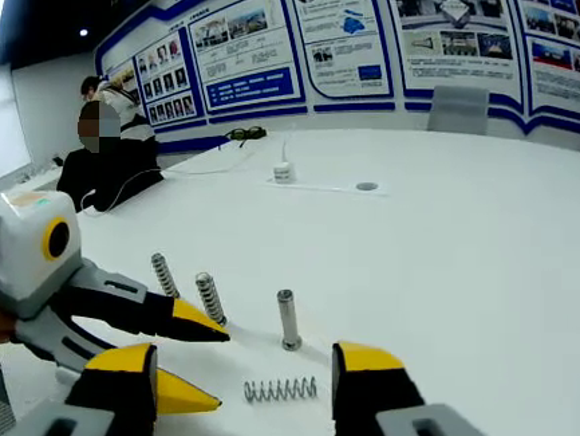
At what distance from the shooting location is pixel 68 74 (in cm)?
314.9

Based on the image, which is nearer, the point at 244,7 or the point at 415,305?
the point at 415,305

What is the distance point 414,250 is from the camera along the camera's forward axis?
0.318m

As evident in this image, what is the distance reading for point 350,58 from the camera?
6.277 feet

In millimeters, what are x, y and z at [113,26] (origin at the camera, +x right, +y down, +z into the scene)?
(-2527, -2934, 2879)

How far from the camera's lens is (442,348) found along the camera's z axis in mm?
190

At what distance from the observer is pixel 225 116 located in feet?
9.191

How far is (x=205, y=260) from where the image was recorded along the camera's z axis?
1.166 ft

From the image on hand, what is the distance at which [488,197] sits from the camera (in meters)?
0.404

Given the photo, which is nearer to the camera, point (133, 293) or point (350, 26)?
point (133, 293)

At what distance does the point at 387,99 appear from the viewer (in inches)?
76.74

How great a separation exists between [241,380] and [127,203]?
610mm

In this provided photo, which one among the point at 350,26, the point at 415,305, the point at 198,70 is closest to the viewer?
the point at 415,305

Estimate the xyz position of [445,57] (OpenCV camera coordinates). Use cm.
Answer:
(116.3, -111.5, 155.2)

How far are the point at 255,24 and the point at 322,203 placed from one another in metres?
2.383

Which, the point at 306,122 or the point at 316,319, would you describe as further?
the point at 306,122

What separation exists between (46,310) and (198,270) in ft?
0.734

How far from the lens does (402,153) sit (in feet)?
2.267

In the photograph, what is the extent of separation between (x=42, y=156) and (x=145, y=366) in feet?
16.053

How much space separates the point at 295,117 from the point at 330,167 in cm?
194.3

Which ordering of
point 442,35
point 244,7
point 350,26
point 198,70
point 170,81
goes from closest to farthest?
1. point 442,35
2. point 350,26
3. point 244,7
4. point 198,70
5. point 170,81

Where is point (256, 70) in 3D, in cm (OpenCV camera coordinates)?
(-27.2, -136.8, 235.1)

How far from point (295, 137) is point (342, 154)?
360 millimetres
